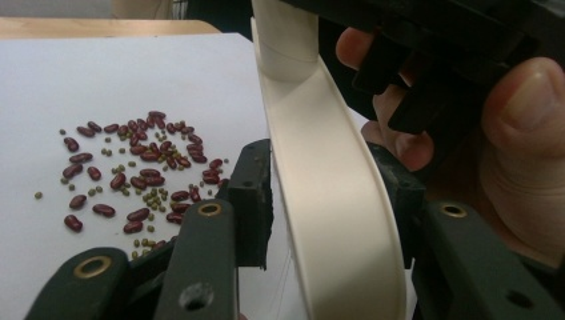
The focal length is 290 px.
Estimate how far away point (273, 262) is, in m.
0.237
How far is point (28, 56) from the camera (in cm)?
31.6
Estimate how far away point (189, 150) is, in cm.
29.5
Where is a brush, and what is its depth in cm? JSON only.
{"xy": [333, 200], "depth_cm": 7.2}
